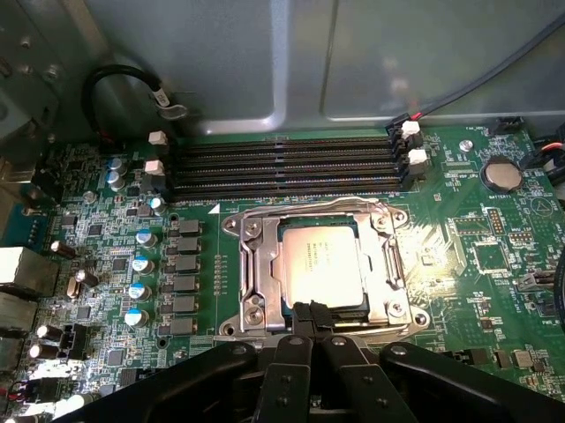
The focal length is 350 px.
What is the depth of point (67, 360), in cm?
16.4
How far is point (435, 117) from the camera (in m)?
0.220
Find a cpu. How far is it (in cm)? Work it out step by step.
Location: (320, 264)
Opposite edges: (279, 268), (359, 265)
Size in the image = √((359 − 279)² + (268 − 265)²) = 80 px
True size ≈ 4.1 cm
Distance from the camera = focal length × true size / size in the image = 350 × 4.1 / 80 = 17.9 cm
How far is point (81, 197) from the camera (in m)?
0.205
